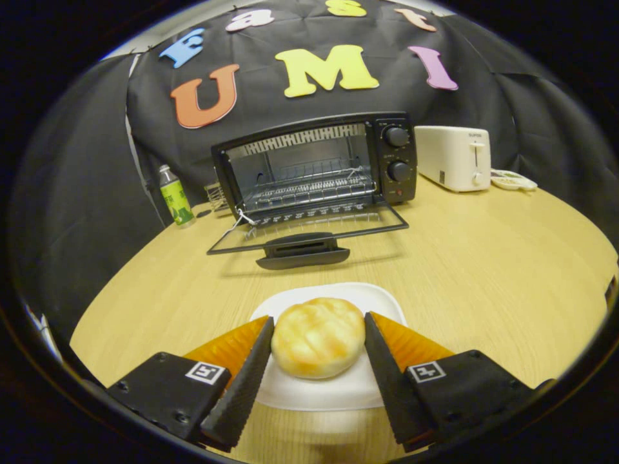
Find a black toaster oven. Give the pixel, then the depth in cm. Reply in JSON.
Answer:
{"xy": [314, 164], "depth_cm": 51.8}

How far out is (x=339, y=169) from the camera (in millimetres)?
512

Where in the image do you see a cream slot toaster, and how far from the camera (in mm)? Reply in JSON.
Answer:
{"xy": [454, 156], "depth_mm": 310}

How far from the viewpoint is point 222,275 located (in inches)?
10.82

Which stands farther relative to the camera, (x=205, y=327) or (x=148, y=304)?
(x=148, y=304)

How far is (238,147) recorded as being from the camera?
306 mm

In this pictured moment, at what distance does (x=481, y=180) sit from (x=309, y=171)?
0.411 metres

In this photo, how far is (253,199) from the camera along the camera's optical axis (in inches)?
16.37

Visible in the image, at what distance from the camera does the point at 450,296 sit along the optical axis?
0.155 metres

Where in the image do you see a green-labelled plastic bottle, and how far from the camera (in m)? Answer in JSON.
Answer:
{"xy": [175, 196], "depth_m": 0.478}

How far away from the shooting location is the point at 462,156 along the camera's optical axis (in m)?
0.300

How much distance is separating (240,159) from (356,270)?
12.27 inches

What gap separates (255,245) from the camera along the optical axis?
24.6cm

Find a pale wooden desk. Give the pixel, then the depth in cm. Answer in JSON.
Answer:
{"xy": [482, 270], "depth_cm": 16.7}

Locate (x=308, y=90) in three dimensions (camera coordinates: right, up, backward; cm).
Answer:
(-1.1, 56.6, -57.4)

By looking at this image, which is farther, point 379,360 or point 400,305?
point 400,305

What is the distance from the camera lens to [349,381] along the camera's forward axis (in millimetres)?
108

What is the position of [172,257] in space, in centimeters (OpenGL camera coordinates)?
(-28.5, -5.7, -36.9)

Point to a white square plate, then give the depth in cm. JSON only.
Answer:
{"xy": [314, 386], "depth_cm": 10.8}

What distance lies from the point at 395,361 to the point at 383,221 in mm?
266

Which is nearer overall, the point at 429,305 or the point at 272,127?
the point at 429,305

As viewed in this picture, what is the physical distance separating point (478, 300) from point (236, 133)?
806 millimetres

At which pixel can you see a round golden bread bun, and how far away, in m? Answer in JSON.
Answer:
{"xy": [318, 337], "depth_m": 0.115}
